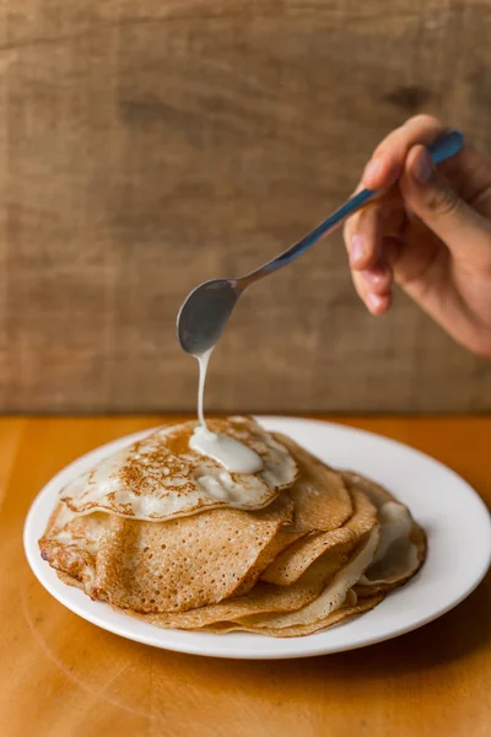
**What's the range from the camera to the golden brown pancake at (182, 474)? (Unit: cm) Tell me briefly.**
The estimated depth of the golden brown pancake at (182, 474) from the camera is 62.9 cm.

**What's the straight distance from point (465, 235) over to the golden brown pancake at (182, 474)? (Unit: cm) Tell me briefly.**
The distance separating point (465, 235) and the golden brown pancake at (182, 474) is roughly 20.3 cm.

**What is the distance between the camera and the blue spoon handle at (349, 209)? (Unit: cm) Tell me briefly.**
The depth of the blue spoon handle at (349, 209) is 68.9 cm.

**What's the camera's distance to point (84, 21)? (Unit: cm) Tell me briefly.**
In camera coordinates, point (84, 21) has a depth of 78.5 cm.

